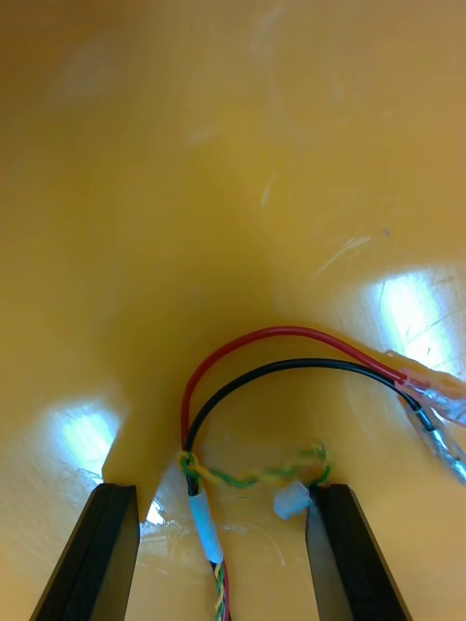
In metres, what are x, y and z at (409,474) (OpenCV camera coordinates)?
(0.048, 0.043, 0.098)

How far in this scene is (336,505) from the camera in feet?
0.298

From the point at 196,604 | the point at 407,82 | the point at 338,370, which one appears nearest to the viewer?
the point at 407,82

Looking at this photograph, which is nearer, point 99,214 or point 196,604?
point 99,214

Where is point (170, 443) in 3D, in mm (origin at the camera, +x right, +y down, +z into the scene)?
(-14, 34, 97)

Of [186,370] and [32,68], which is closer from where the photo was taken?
[32,68]

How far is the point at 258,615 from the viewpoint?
0.392ft

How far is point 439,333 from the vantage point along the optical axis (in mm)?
84

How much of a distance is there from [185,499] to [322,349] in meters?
0.056

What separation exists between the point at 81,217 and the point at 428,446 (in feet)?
0.320

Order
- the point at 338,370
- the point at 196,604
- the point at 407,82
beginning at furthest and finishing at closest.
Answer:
the point at 196,604
the point at 338,370
the point at 407,82

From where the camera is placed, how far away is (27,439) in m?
0.099

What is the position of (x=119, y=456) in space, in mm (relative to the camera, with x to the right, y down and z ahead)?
(-27, 38, 99)

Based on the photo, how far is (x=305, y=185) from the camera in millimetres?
74

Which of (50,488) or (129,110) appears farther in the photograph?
(50,488)

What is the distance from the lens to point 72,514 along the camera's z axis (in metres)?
0.107

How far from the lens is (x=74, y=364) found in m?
0.091

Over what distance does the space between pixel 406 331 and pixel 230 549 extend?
0.260ft

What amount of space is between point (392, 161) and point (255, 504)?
0.293ft

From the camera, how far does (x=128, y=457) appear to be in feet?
0.326

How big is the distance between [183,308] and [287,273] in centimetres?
2.4

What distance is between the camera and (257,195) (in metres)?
0.075

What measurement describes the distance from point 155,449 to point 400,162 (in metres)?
0.086
